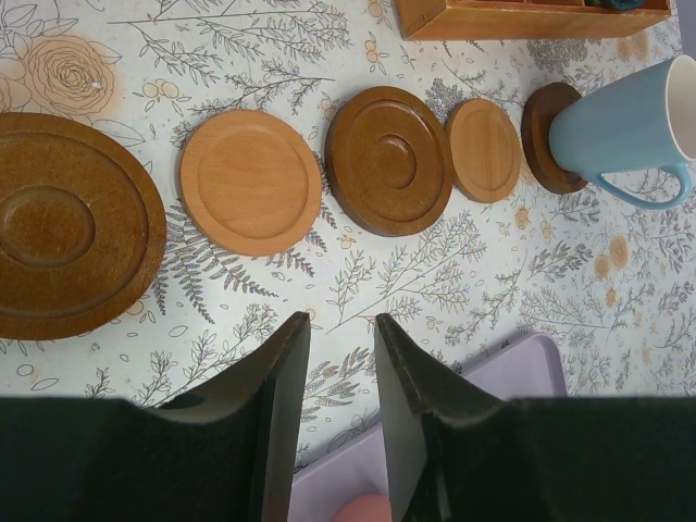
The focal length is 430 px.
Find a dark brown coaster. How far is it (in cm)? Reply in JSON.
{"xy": [551, 98], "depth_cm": 40.6}
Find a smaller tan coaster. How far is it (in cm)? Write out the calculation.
Position in the image: (484, 141)
Opposite edges: (478, 99), (493, 202)
Apparent span = √((493 − 478)² + (202 − 99)²) = 104 px
Actual span ≈ 8.8 cm
Distance from the camera = focal length × actual span ÷ apparent span = 430 × 8.8 ÷ 104 = 36.4 cm
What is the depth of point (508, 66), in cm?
38.9
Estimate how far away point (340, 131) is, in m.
0.28
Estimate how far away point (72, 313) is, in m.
0.21
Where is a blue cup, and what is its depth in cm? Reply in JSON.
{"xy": [634, 124], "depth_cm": 33.1}
